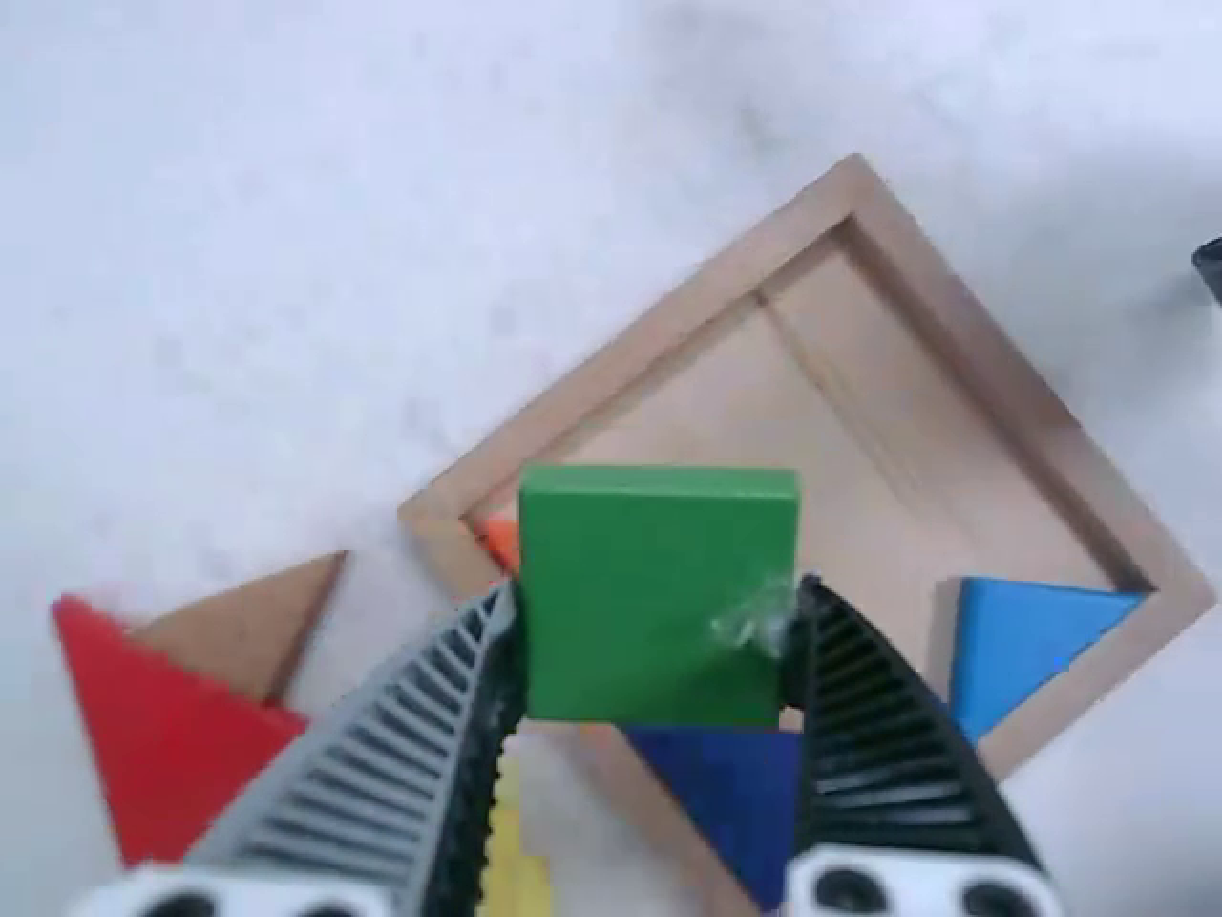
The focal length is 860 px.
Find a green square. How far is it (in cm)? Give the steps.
Location: (657, 593)
Edge pixels: (522, 594), (795, 598)
Size in the image = √((795 - 522)² + (598 - 594)²) = 273 px
Actual size ≈ 3.8 cm
Depth = focal length · actual size / size in the image = 860 · 3.8 / 273 = 12.0 cm
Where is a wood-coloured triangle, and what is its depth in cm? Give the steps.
Location: (251, 621)
Edge pixels: (235, 586), (277, 701)
Size in the image = √((277 - 235)² + (701 - 586)²) = 122 px
Actual size ≈ 2.6 cm
Depth = focal length · actual size / size in the image = 860 · 2.6 / 122 = 18.3 cm
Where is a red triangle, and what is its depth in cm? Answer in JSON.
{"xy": [144, 736], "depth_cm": 18.1}
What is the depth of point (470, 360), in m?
0.19
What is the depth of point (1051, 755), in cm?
18.1
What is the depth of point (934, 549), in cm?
18.5
